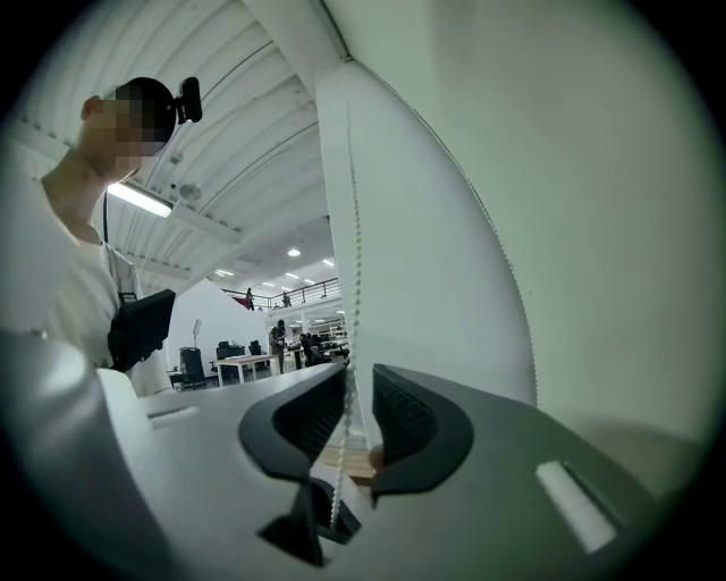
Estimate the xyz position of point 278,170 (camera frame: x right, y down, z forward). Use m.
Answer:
(-0.792, -1.062, 1.339)

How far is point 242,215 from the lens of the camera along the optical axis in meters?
1.723

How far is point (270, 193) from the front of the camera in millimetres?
1561

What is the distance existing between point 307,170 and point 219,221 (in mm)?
1319

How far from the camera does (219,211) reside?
1.547 m

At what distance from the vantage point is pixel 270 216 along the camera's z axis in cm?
184.5

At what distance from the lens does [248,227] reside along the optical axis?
1.929 meters

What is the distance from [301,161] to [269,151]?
0.297 metres

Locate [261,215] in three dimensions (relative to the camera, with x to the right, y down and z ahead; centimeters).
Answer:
(-122.6, -83.4, 181.2)

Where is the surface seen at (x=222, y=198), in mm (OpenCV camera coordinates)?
(-1484, -912, 1400)

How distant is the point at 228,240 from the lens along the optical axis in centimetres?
184.0

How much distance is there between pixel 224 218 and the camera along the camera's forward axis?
5.473ft

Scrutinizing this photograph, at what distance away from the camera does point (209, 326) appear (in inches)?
128.64

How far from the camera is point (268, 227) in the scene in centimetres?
183.7
